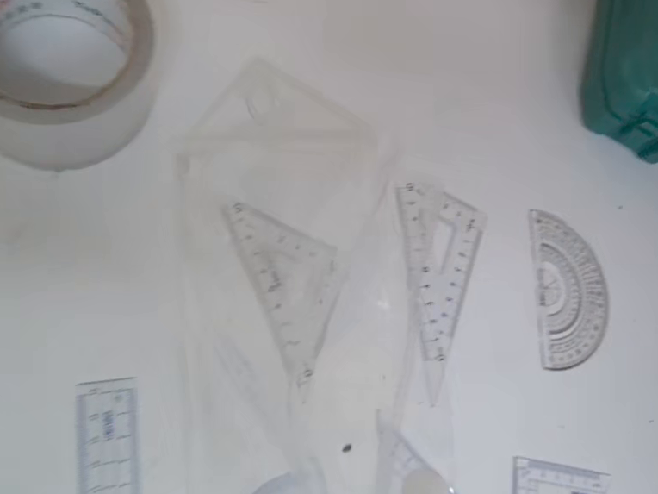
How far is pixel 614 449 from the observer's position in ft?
1.15

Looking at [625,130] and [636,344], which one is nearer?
[636,344]

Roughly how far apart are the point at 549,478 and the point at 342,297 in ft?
0.52

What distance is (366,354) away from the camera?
1.061 feet

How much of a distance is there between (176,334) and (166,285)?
0.080 ft

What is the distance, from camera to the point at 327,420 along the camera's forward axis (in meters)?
0.31

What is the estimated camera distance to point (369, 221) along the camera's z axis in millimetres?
349

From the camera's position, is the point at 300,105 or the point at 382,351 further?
the point at 300,105

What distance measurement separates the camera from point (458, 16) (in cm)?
41.8

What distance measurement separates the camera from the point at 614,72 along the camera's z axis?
1.283 feet

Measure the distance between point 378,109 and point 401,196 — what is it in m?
0.06

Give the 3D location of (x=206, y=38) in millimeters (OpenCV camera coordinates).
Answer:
(-73, -118, 352)

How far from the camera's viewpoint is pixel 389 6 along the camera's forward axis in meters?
0.40

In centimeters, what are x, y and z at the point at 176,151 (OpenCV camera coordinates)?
(-8.4, -5.0, 32.6)

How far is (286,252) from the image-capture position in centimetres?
32.7

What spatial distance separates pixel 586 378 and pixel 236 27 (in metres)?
0.30

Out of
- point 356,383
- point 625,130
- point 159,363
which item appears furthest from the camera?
point 625,130

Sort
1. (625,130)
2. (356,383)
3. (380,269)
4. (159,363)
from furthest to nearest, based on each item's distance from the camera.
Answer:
(625,130), (380,269), (356,383), (159,363)

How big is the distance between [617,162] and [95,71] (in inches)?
14.10

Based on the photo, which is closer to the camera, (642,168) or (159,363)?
(159,363)

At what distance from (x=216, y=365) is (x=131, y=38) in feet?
0.56

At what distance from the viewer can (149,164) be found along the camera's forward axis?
320 mm

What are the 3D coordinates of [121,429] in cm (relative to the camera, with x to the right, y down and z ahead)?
(-9.8, 8.2, 27.8)
